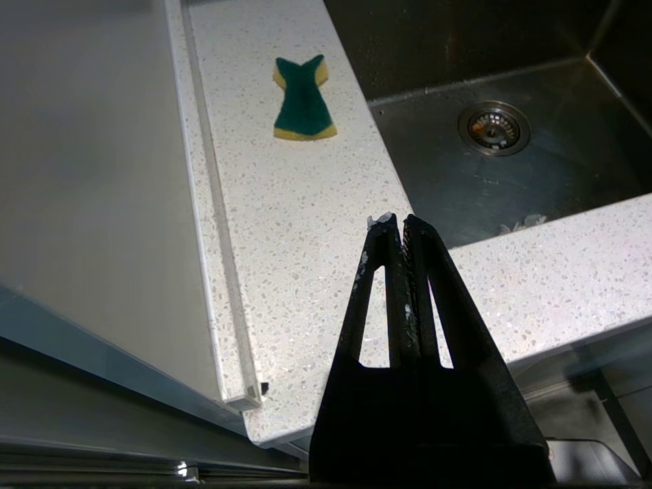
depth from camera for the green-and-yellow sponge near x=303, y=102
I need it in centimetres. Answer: about 43.0 centimetres
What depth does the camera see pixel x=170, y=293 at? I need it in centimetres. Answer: about 24.9 centimetres
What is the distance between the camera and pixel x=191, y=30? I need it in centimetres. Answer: about 50.9 centimetres
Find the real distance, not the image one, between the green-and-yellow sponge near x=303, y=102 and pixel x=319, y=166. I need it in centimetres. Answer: about 6.6 centimetres
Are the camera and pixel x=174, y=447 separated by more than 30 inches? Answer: no
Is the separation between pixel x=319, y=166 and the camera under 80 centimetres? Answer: yes
